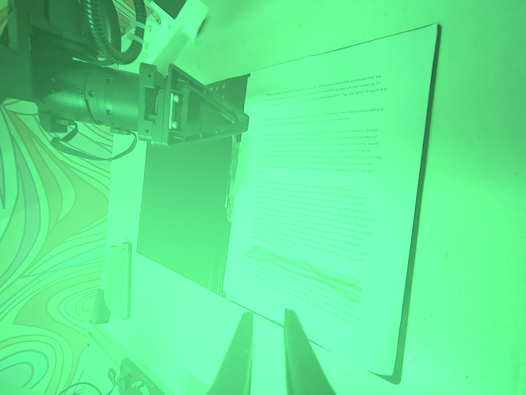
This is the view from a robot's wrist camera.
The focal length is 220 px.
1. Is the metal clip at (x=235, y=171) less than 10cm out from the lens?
no
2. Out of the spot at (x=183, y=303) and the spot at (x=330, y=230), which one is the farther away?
The spot at (x=183, y=303), by depth.
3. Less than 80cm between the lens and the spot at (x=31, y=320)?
yes
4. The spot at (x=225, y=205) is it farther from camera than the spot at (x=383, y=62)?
yes
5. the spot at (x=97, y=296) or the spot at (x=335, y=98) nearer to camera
The spot at (x=335, y=98) is closer.
